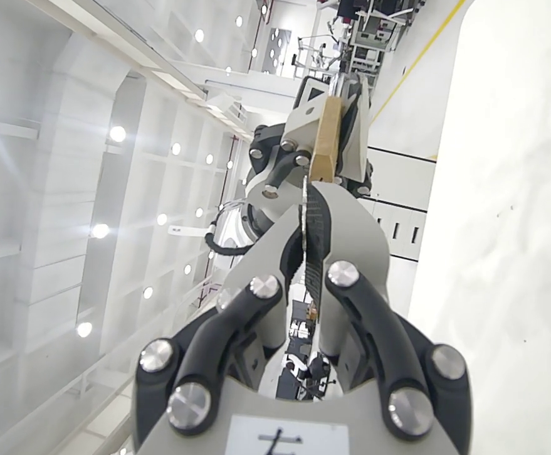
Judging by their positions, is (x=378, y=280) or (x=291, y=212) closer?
(x=378, y=280)

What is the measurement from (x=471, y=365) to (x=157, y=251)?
5.472m

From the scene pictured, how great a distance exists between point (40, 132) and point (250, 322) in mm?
4228

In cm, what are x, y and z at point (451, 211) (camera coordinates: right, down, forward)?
(26.0, -2.3, 42.1)

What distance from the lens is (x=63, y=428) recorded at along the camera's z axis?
4.100m

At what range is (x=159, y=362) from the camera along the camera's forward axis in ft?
0.235

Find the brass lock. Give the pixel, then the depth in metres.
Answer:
[326, 138], 0.134 metres

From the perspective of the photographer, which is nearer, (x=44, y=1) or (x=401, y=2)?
(x=44, y=1)

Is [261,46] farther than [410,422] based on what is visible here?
Yes

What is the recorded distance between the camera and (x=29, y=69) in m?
2.891

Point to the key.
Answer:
(302, 213)

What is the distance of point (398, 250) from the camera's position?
2.000 m

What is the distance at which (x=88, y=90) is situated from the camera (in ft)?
11.272

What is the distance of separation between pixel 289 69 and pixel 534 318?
651.9 cm

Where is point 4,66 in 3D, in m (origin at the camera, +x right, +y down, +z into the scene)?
(-2.609, -1.520, 2.670)

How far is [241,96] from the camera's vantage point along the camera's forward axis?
4.782 metres

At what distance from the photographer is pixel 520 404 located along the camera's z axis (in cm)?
23.9

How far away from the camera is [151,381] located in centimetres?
6.8

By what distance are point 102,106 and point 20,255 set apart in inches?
78.33
